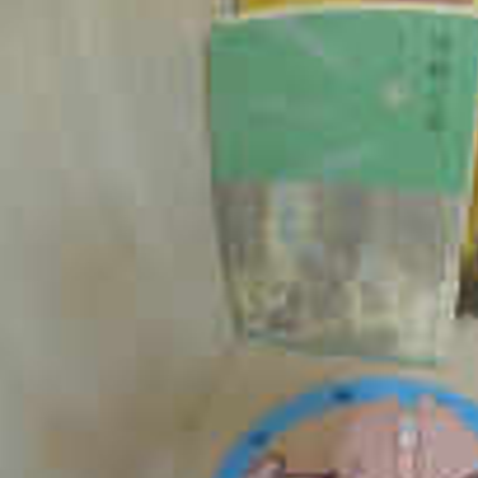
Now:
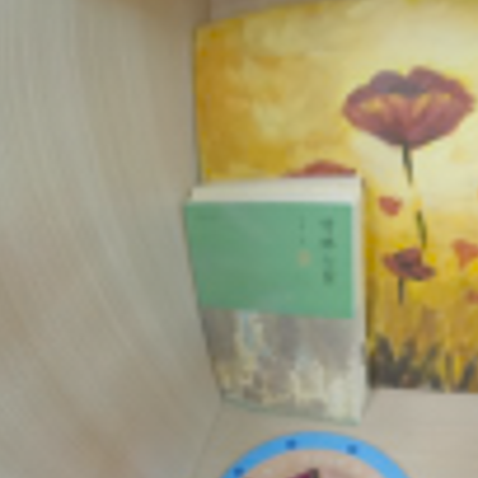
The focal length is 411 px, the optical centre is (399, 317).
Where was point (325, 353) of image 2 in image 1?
[411, 251]
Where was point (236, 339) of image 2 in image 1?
[267, 232]
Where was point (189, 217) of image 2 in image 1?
[216, 47]
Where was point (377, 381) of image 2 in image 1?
[467, 307]
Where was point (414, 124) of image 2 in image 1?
out of view
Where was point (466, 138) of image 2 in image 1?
out of view
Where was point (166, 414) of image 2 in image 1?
[149, 343]
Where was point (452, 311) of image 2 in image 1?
out of view
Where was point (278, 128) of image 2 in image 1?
out of view
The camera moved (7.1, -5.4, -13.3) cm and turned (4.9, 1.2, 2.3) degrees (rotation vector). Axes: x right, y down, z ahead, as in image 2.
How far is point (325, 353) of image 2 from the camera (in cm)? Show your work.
Match in image 1: (411, 251)
Lens distortion: small
Without the rotation = (411, 251) rotated by (-4.9, -1.2, -2.3) degrees = (400, 286)
Parallax in x = 400 − 325 = 75 px
Pixels from centre = 400 − 399 = 1 px
Depth = (focal length × move right − pixels from centre × move ahead) ÷ parallax = (411 × 7.1 − 1 × (-13.3)) ÷ 75 = (2918.1 − (-13.3)) ÷ 75 = 2931.4 ÷ 75 = 39.1 cm
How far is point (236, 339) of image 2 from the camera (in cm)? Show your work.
Match in image 1: (267, 232)
Lens distortion: too large to triangulate
Depth ≈ 39.8 cm
